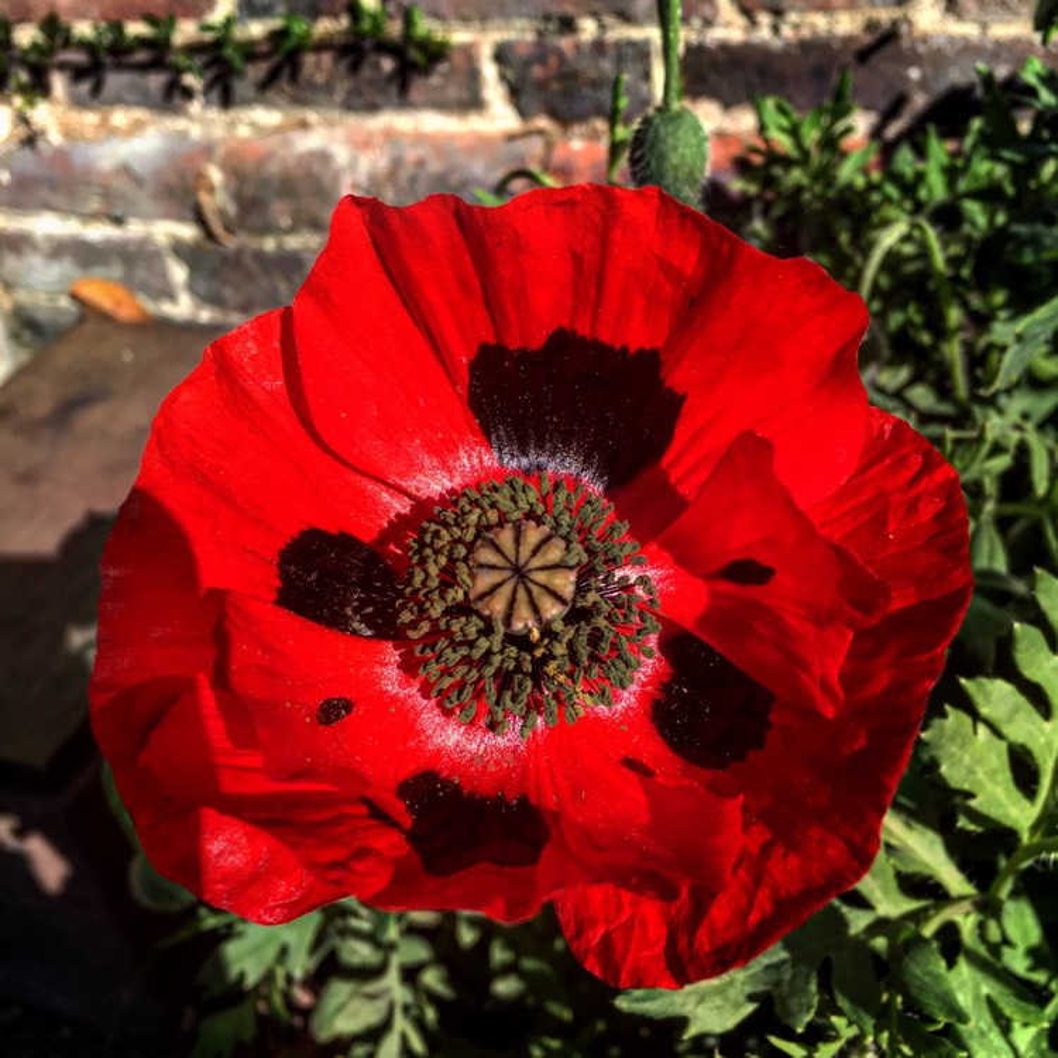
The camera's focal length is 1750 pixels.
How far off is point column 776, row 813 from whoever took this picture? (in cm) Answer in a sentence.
The depth is 52 centimetres.
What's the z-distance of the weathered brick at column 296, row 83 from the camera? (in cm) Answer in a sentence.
It's roughly 99 centimetres from the lens.
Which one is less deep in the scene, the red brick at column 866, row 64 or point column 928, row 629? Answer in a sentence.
It looks like point column 928, row 629 is nearer.
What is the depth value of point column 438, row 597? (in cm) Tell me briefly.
60 centimetres.
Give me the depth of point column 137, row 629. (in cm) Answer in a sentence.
I'd say 54 centimetres.
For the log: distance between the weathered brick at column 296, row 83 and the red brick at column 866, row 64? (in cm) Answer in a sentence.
The distance is about 33 centimetres.
